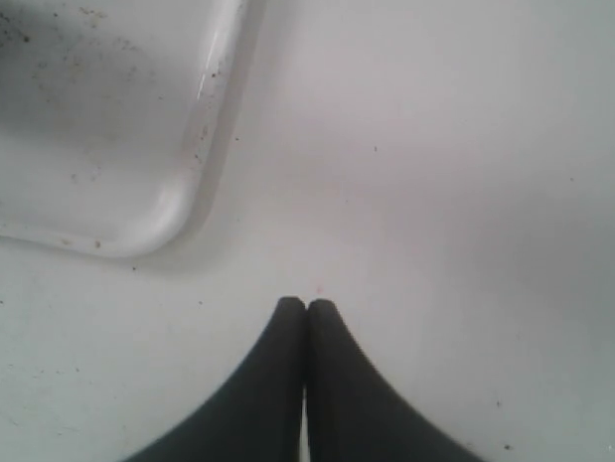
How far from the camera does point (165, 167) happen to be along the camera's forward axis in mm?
239

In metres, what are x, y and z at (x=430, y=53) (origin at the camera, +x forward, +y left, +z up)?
(0.274, -0.070, 0.101)

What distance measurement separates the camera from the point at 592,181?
0.894 ft

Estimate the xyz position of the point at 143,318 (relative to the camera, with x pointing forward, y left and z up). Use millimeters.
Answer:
(225, 74, -40)

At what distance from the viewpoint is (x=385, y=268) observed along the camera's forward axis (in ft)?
0.806

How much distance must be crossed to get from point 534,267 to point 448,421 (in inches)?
3.53

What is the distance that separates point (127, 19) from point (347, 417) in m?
0.246

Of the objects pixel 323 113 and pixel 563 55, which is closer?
pixel 323 113

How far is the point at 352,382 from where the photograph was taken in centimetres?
8.2

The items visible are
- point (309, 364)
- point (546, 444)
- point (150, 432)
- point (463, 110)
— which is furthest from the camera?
point (463, 110)

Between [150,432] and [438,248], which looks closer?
[150,432]

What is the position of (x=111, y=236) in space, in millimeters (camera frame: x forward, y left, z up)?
(226, 90, -3)

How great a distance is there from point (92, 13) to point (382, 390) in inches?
9.80

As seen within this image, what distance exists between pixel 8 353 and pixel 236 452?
0.196 m

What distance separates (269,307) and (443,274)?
8.9 centimetres

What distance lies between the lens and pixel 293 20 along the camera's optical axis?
0.266m

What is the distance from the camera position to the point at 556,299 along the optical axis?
0.839 feet

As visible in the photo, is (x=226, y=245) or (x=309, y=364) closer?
(x=309, y=364)

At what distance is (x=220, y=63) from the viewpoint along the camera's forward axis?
24.9cm

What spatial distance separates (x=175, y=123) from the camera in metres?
0.244

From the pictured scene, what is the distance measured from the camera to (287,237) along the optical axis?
24.2cm

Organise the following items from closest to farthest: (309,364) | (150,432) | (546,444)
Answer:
(309,364)
(150,432)
(546,444)

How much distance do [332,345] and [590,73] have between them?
27.6 cm
